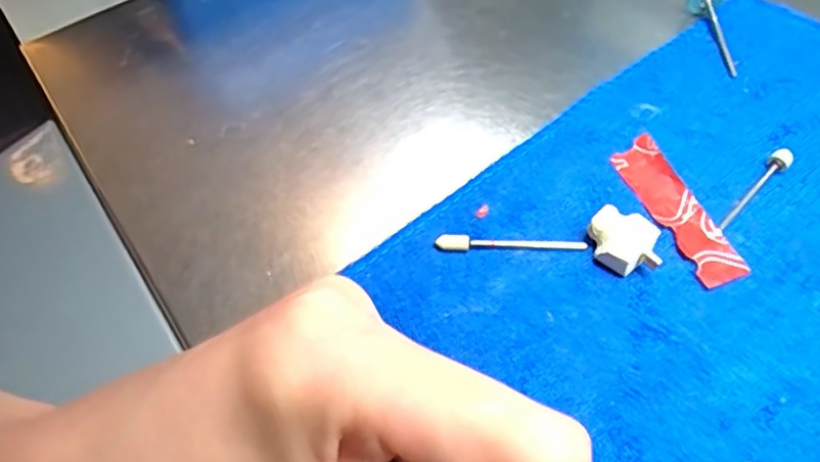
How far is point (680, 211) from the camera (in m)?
0.20
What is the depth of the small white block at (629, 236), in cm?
19.7
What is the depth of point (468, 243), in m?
0.20
